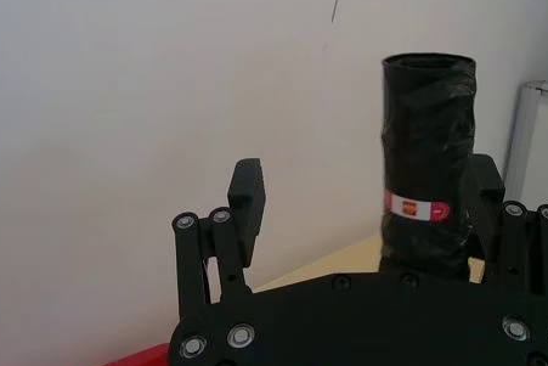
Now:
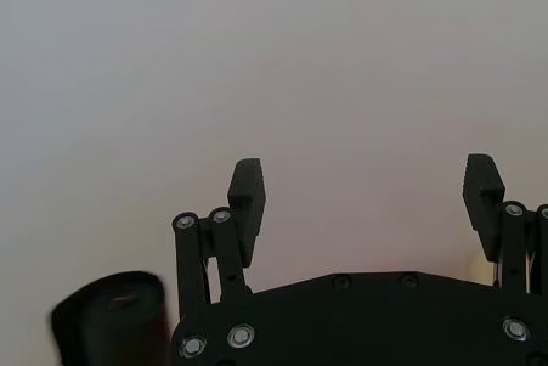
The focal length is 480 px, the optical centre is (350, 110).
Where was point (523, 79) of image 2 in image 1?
[271, 98]
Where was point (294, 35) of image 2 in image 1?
out of view
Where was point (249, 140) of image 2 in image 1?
out of view
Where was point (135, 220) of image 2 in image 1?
out of view
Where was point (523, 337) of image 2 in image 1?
on the gripper
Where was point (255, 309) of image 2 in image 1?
on the gripper
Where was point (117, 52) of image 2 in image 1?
out of view
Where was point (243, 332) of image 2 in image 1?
on the gripper
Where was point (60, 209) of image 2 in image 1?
out of view
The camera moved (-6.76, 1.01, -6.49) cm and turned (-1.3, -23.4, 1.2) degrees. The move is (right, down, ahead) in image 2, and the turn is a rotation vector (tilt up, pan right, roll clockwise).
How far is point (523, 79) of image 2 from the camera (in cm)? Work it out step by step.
Match in image 1: (271, 98)
Lens distortion: small
With the camera's turn undone = (271, 98) rotated by (1.3, 23.4, -1.2) degrees = (470, 86)
Parallax in x = 470 − 523 = -53 px
Pixels from centre = 470 − 350 = 120 px
Depth = (focal length × move right − pixels from centre × move ahead) / parallax = (480 × (-6.76) − 120 × (-6.49)) / (-53) = (-3244.8 − (-778.8)) / (-53) = -2466 / (-53) = 46.5 cm
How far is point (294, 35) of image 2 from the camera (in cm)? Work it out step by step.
Match in image 1: out of view, so can't triangulate
Depth by eye ≈ 35.9 cm
